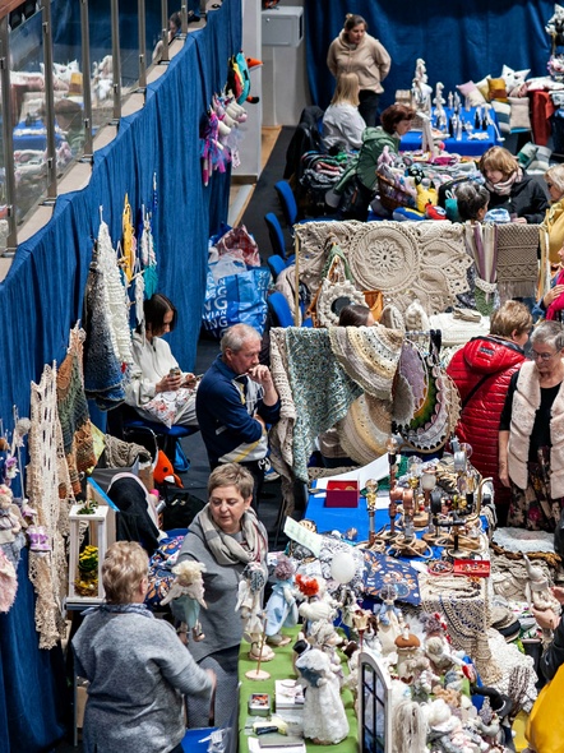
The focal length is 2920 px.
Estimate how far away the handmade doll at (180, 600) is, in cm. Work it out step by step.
Opposite edges: (187, 559), (187, 641)
Real size ≈ 28.8 cm
Apparent size = 641 - 559 = 82 px
Distance = focal length * real size / apparent size = 2920 * 28.8 / 82 = 1025.6 cm
